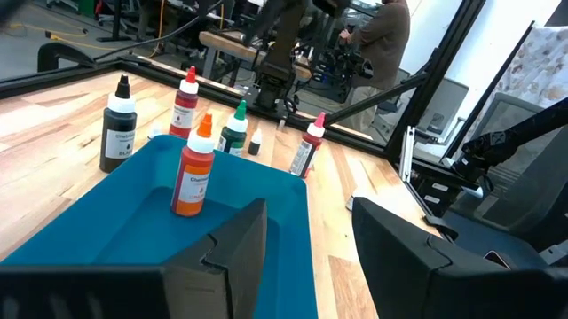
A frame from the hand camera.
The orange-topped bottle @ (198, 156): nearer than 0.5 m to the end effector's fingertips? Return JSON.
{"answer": true}
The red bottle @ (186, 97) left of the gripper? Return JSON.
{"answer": true}
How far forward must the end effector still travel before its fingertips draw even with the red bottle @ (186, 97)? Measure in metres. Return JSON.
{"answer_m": 0.354}
